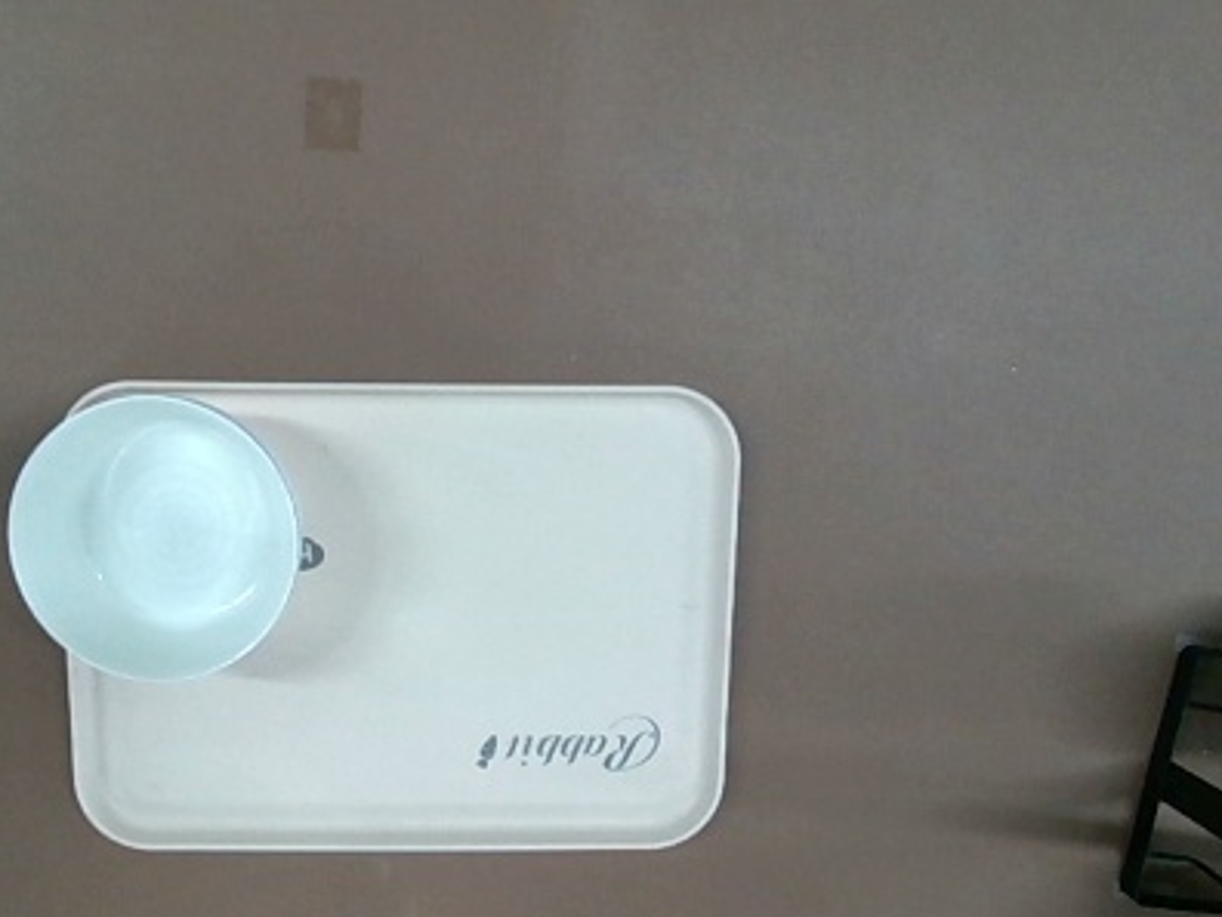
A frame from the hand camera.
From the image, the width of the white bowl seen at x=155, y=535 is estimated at 118 mm.
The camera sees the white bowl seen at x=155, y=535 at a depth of 530 mm.
